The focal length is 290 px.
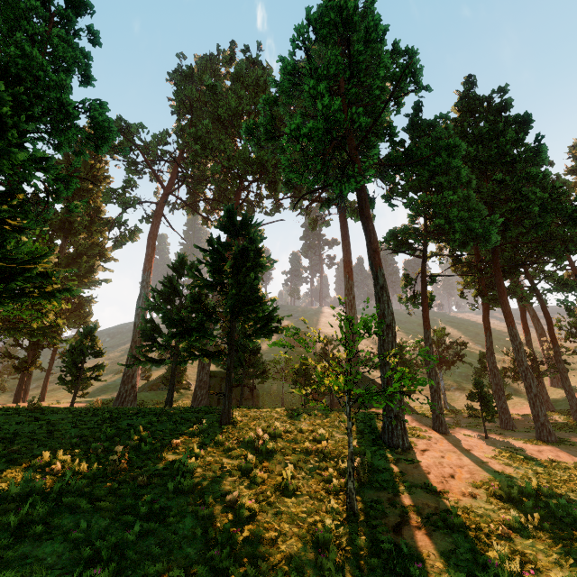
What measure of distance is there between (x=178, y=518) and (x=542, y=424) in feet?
75.3

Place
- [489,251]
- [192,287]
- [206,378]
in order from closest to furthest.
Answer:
[192,287]
[206,378]
[489,251]

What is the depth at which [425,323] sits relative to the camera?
766 inches

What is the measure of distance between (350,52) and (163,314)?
60.2 feet

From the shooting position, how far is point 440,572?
18.6 feet

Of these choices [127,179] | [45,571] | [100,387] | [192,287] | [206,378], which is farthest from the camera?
[100,387]

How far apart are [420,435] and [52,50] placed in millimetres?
29263

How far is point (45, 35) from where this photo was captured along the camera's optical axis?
15.3 meters

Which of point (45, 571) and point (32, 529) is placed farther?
point (32, 529)

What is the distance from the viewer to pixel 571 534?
279 inches

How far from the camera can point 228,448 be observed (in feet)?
34.9

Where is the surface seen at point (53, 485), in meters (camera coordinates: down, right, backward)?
(5.04, -6.01, -7.39)

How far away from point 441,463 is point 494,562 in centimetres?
622

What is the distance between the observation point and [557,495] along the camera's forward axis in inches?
360

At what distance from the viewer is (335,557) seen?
18.7 ft

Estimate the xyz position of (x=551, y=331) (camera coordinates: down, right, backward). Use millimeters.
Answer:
(3820, 23442, -25734)

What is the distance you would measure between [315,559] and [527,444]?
19.0m

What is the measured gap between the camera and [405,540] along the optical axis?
6.48 meters

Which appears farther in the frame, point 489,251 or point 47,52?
point 489,251

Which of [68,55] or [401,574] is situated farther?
[68,55]

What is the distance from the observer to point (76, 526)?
238 inches

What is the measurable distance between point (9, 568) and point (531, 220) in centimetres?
3139

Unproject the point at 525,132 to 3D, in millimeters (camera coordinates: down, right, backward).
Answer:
(-12803, 19482, -23750)
